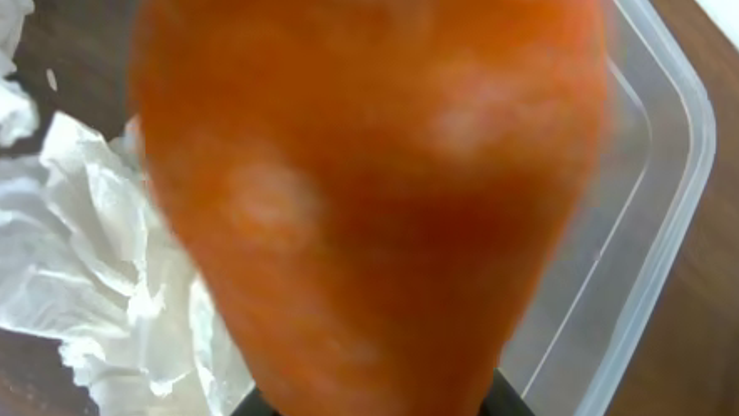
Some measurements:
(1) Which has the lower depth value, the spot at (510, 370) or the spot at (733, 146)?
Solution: spot at (510, 370)
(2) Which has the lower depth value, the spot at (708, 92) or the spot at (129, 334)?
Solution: spot at (129, 334)
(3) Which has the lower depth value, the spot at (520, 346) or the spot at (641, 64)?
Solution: spot at (520, 346)
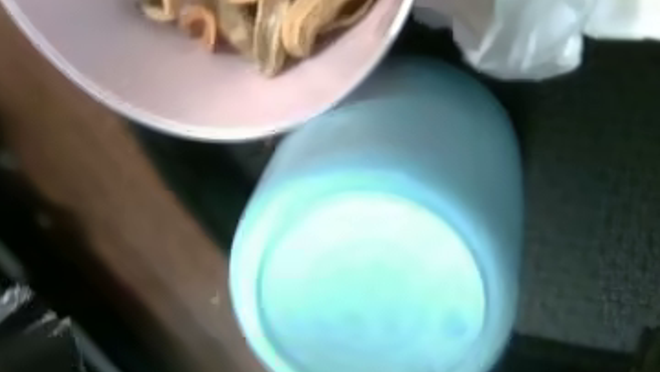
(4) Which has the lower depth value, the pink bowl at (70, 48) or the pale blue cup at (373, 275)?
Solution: pale blue cup
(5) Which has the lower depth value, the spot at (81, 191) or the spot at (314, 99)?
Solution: spot at (314, 99)
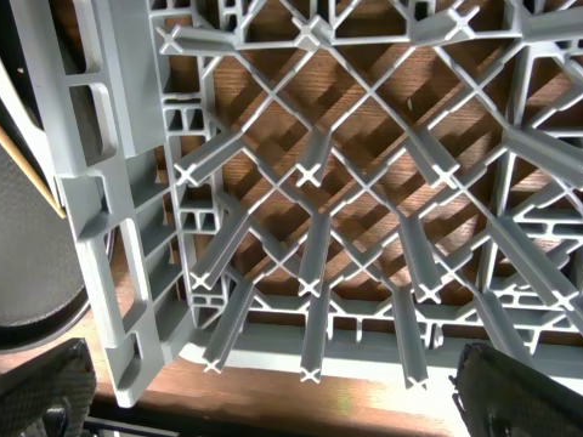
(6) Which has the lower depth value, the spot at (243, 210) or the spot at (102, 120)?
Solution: spot at (102, 120)
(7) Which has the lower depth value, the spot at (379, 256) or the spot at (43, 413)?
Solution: spot at (43, 413)
